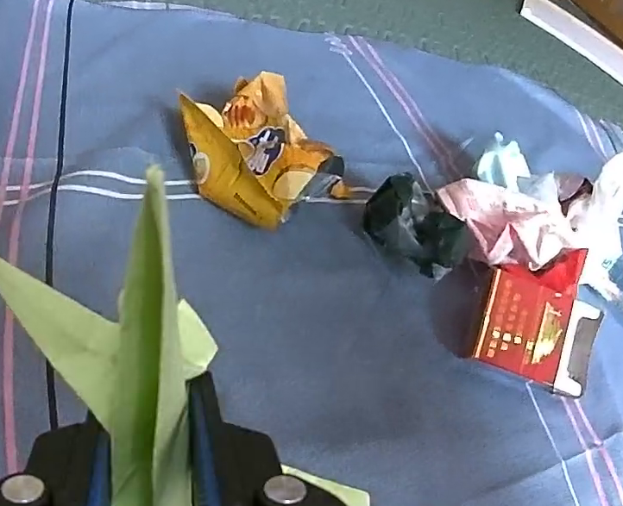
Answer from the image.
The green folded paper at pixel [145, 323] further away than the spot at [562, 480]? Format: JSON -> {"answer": false}
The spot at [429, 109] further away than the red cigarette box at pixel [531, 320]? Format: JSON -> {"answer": true}
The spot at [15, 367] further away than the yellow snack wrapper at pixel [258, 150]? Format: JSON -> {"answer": false}
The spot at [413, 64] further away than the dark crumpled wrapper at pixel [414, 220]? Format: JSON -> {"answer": true}
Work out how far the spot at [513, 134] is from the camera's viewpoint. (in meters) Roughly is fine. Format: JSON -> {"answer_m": 0.57}
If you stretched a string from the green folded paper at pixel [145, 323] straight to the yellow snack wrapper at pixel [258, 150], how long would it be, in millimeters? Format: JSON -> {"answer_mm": 233}
